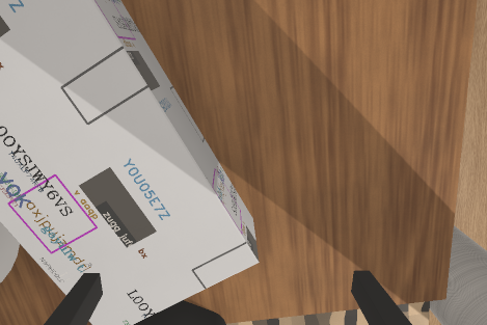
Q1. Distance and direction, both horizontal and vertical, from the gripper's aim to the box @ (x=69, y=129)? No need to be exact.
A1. 8 cm left, then 4 cm up.

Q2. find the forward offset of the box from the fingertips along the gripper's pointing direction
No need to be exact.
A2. 7 cm.

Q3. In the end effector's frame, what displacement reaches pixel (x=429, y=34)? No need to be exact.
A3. 13 cm right, then 9 cm up, then 14 cm forward.

